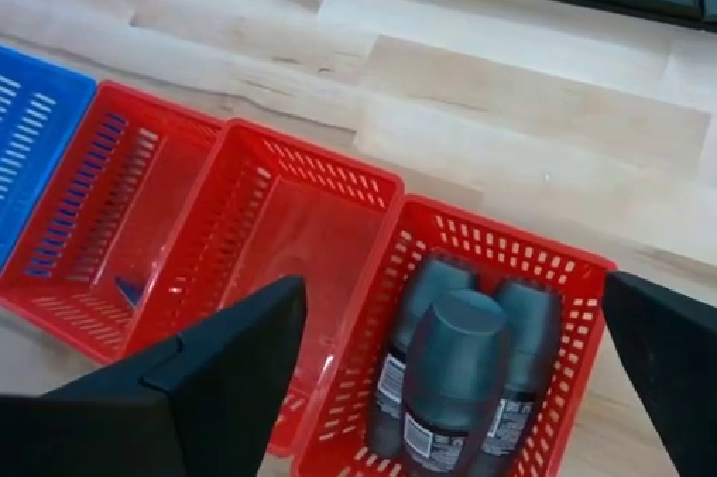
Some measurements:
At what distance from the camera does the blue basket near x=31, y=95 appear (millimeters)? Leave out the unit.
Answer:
340
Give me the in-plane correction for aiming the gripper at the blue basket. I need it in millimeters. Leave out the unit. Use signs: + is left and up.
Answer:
(304, 25)
